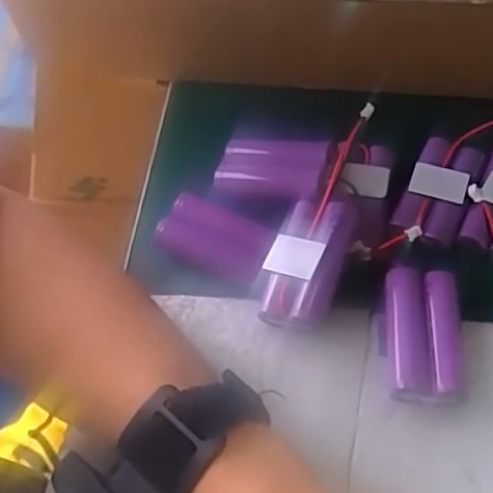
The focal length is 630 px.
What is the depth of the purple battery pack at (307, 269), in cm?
32.2
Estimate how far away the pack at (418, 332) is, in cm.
31.0
